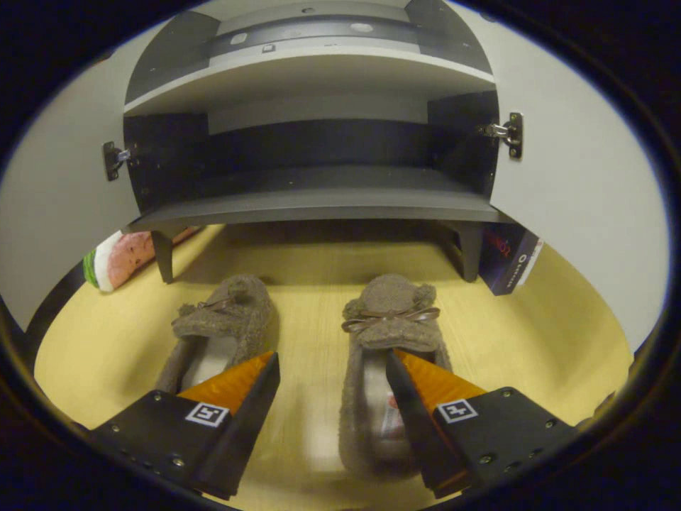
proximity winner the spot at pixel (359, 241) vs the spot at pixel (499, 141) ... The spot at pixel (499, 141)
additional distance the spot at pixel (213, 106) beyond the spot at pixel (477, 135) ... 7.2 cm
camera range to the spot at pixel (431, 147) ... 40.1 cm
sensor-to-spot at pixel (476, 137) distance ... 23.3 cm
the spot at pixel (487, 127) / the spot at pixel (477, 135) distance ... 3.8 cm
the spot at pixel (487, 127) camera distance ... 19.3 cm
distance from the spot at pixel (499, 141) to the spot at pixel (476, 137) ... 6.2 cm
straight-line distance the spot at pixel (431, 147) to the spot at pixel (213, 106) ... 45.8 cm
